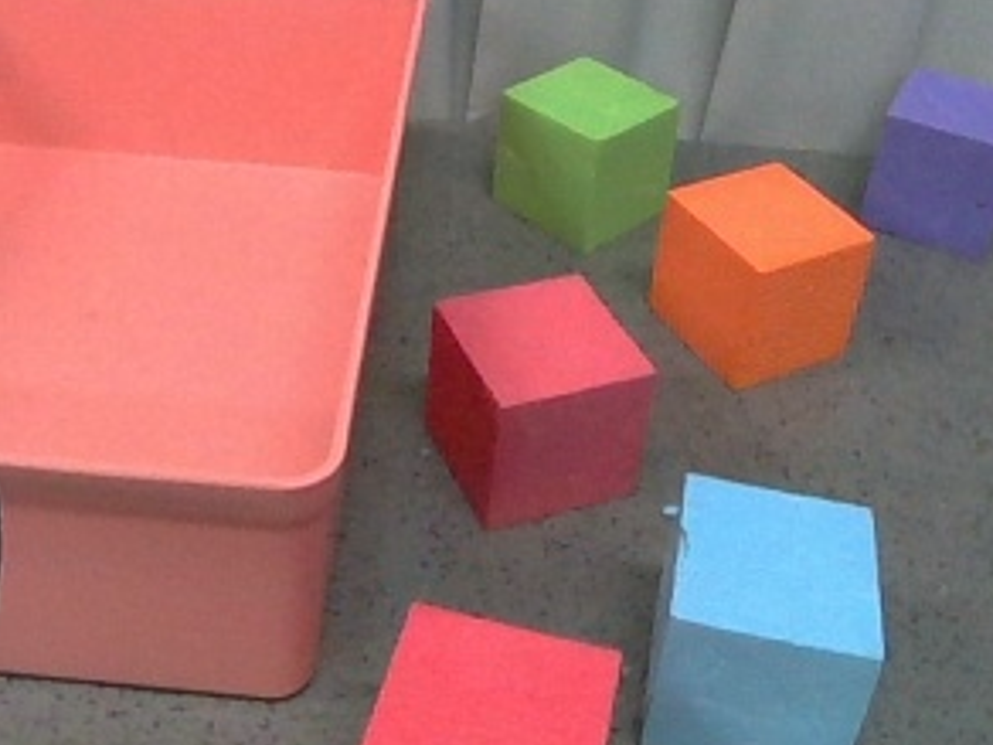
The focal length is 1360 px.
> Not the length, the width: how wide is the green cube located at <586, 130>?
8.5 cm.
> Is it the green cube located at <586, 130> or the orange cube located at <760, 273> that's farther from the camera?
The green cube.
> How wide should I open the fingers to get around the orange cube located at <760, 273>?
9.9 cm.
